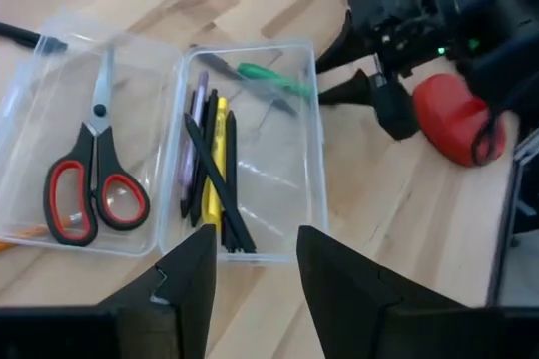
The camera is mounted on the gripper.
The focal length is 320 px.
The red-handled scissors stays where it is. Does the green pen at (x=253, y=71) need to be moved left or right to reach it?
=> left
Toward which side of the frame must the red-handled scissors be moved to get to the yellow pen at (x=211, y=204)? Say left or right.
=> right
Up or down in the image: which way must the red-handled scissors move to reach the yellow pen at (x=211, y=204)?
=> down
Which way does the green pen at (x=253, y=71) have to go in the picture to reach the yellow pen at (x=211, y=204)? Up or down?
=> down
